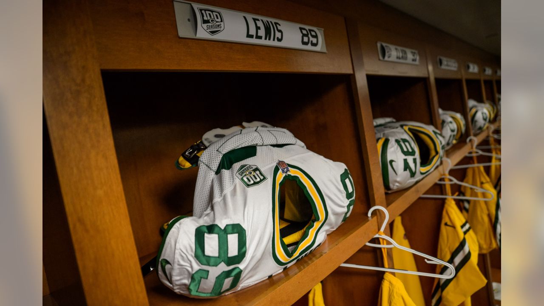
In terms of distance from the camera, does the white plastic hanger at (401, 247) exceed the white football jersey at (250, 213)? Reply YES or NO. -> YES
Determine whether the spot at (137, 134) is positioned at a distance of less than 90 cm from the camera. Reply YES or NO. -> NO
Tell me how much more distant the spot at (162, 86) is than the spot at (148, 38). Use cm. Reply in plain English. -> That's about 50.1 cm.
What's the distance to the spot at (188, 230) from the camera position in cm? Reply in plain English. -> Around 86.8 cm.
